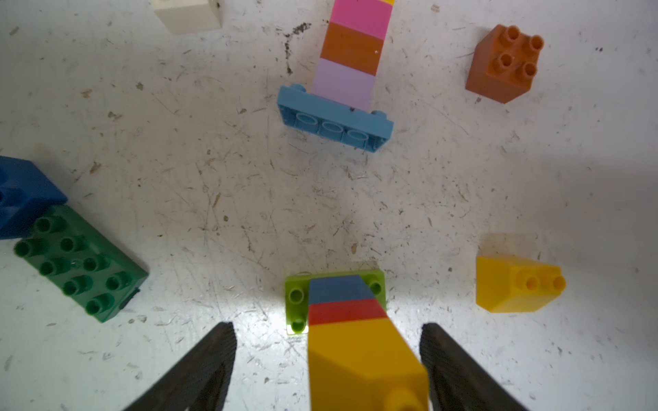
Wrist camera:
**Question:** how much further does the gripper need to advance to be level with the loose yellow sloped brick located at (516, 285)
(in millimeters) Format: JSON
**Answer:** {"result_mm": 34}

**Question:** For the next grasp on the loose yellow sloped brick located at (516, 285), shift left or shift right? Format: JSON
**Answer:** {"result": "right"}

